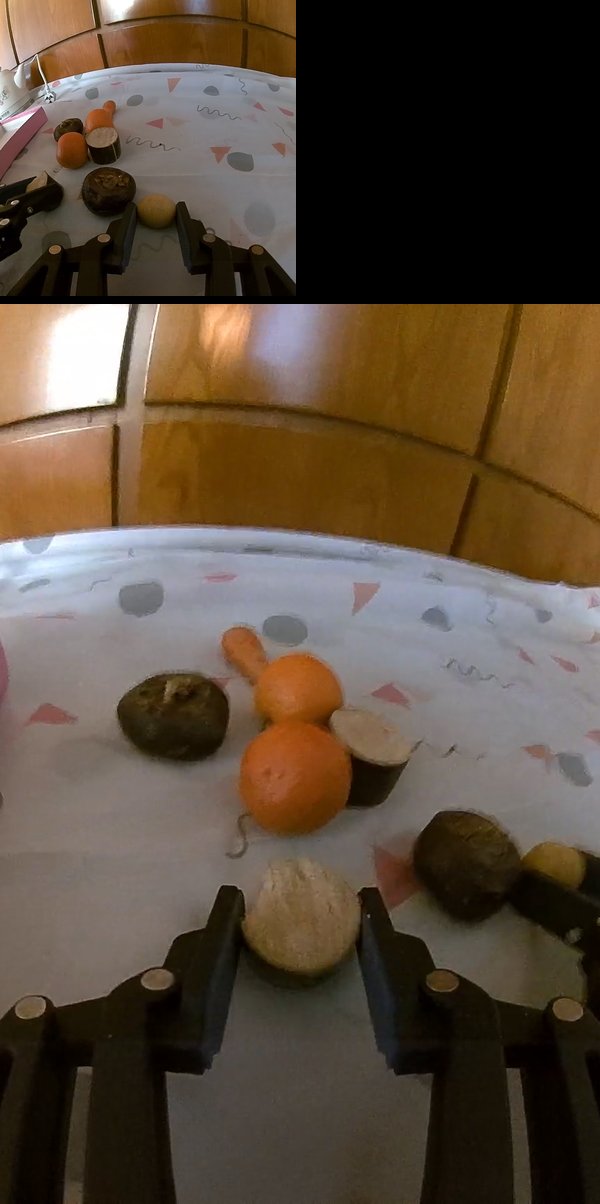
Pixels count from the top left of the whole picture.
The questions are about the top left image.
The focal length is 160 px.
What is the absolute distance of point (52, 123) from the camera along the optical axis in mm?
263

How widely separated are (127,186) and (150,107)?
0.167 metres

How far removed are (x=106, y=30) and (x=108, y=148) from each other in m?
0.398

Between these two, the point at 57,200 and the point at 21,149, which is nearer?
the point at 57,200

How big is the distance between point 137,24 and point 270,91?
356 millimetres

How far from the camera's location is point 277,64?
31.5 centimetres

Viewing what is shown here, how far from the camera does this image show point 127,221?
3.56 inches

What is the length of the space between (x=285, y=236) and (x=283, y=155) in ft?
0.339

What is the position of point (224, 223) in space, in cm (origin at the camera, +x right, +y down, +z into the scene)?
(5.6, 5.5, 10.3)

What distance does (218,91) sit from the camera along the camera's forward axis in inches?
10.64

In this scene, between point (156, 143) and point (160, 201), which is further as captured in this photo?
point (156, 143)

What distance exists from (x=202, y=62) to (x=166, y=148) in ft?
1.093

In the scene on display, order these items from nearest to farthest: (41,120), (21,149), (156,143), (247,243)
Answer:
(247,243), (156,143), (21,149), (41,120)

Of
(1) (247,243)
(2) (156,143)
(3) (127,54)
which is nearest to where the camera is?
(1) (247,243)

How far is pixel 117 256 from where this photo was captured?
6.4 centimetres

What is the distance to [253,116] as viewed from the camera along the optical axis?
21.1cm

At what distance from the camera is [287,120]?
198 millimetres

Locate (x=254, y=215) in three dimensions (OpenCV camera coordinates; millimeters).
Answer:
(84, 52, 102)

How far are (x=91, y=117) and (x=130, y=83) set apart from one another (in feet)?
0.465

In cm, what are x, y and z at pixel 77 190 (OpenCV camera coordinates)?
(-6.9, 4.0, 14.5)

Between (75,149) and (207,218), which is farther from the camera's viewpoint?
(75,149)

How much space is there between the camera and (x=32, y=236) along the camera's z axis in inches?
4.11

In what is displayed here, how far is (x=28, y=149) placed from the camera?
0.705 feet
